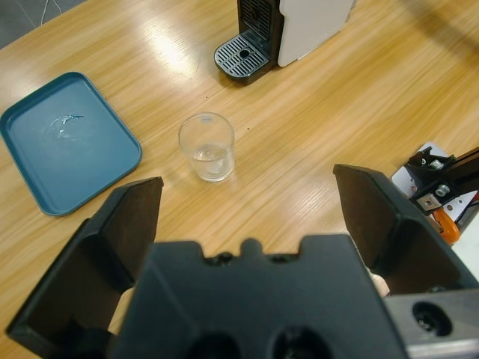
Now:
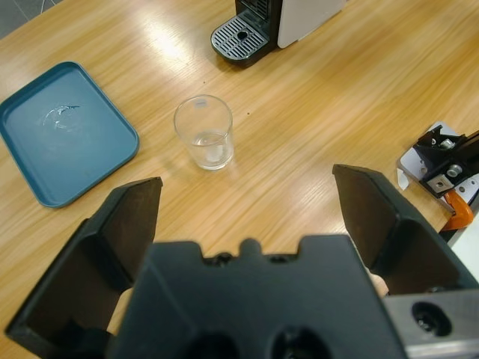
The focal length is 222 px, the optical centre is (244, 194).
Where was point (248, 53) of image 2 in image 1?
[249, 71]
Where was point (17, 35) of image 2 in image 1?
[22, 42]
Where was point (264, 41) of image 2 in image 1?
[265, 60]
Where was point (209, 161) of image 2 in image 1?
[210, 172]
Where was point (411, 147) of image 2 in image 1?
[402, 166]
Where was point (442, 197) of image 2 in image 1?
[431, 214]
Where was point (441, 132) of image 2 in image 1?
[431, 153]
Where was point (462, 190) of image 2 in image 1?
[450, 208]
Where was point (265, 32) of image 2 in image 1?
[266, 52]
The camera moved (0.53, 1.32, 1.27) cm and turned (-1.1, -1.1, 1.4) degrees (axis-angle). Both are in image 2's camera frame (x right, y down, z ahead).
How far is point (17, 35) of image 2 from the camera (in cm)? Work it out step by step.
Match in image 1: (22, 42)
Lens distortion: too large to triangulate
Estimated depth ≈ 42.0 cm
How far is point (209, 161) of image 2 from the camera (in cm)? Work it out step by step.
Match in image 1: (210, 172)
Lens distortion: small
Corrected for the turn = (210, 172) rotated by (1.1, 1.1, -1.4) degrees = (214, 169)
Parallax in y = 169 − 161 = 8 px, too small to triangulate
Estimated depth ≈ 31.6 cm
